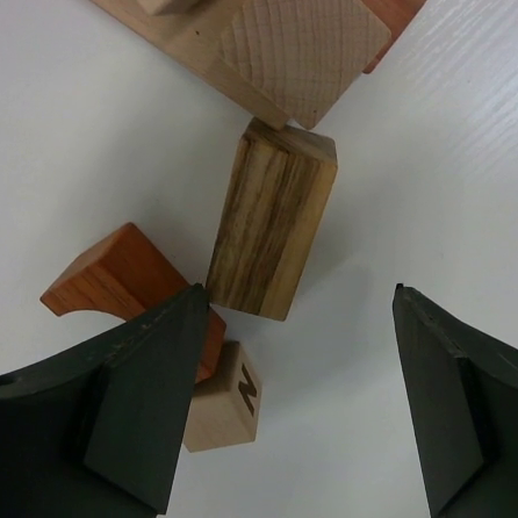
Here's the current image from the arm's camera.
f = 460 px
Prompt: Horizontally, is the reddish arched block located at 115,272 to the left or right of the gripper in the frame?
Response: Left

Prompt: Of the tower and the streaked brown bar, which one is farther from the gripper's fingertips?
Response: The tower

Prompt: After a forward step of 20 millimetres, would the gripper's fingertips sit short of the reddish arched block located at 115,272? (yes/no)
Response: No

Prompt: The reddish arched block located at 115,272 is the goal: which vertical direction on screen gets the tower there?
Response: Down

